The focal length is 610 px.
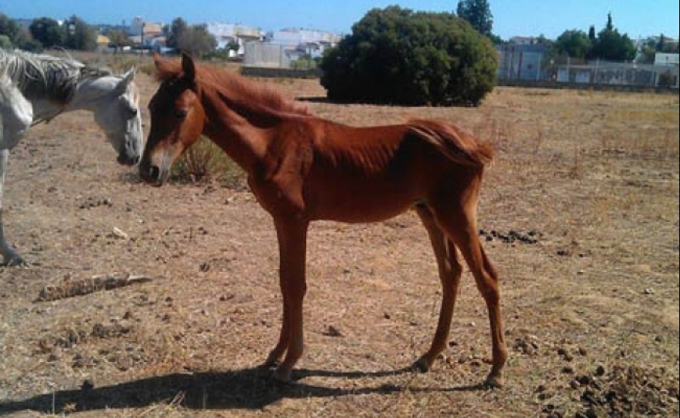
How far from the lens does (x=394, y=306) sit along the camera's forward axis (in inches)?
183

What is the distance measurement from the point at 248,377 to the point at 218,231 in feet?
10.0

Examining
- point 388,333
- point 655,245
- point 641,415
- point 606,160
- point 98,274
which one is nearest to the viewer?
point 641,415

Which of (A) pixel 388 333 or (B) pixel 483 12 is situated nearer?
(B) pixel 483 12

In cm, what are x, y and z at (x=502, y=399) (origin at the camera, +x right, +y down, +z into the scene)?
(88, 103, 330)

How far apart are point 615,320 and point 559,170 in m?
5.96

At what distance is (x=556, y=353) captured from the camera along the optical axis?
381cm

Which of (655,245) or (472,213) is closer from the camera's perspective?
(472,213)

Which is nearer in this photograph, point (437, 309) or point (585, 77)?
point (585, 77)

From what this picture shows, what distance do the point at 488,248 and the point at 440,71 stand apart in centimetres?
1313

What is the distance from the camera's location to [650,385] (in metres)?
2.99

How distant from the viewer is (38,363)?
3.62 meters

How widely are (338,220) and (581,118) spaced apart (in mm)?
15449

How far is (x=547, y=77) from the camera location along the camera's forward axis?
4133mm

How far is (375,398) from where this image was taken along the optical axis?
3350mm

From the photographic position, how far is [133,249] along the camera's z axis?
5828 mm

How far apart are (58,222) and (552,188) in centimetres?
637

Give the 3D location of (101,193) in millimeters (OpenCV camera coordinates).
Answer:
(-3061, -202, 7840)

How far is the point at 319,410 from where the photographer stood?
3.24 m

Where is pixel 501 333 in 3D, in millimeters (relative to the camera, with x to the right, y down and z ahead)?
(924, 709, 3490)

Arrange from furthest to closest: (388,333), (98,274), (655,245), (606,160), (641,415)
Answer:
(606,160) → (655,245) → (98,274) → (388,333) → (641,415)

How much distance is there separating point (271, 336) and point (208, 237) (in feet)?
7.73

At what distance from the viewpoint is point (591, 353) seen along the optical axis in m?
3.79
